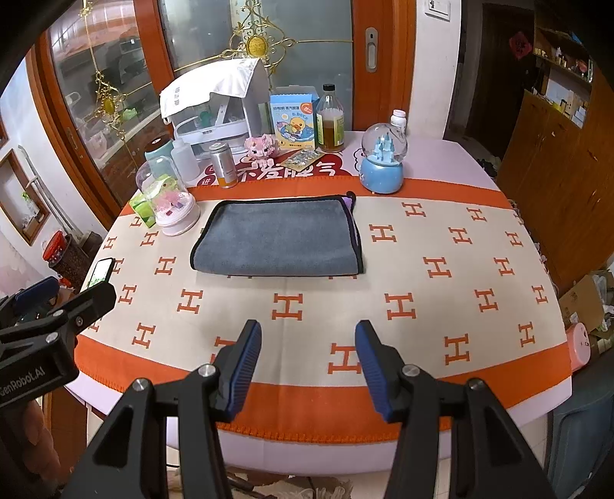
i need the depth for point (434, 308)
I need it in centimetres. Leave out the unit.
Answer: 32.8
What distance is point (447, 305) from the camera at, in centimetres? Leave out the unit.
Answer: 32.8
Tell me the distance from the viewpoint to point (332, 412). I need it in centimetres. Leave out the unit.
Answer: 25.8
Give me the depth of point (329, 432). I need it in centimetres. Leave out the unit.
Answer: 24.1
Please tell me the depth of point (233, 113) as seen from the camera. I need it in centimetres. Leave out the unit.
Answer: 53.8
What's the camera's distance to point (155, 291), in centimetres? Leave out the unit.
Answer: 37.9
Is point (217, 383) less than 10 centimetres away from where the picture was taken? Answer yes or no.
Answer: yes
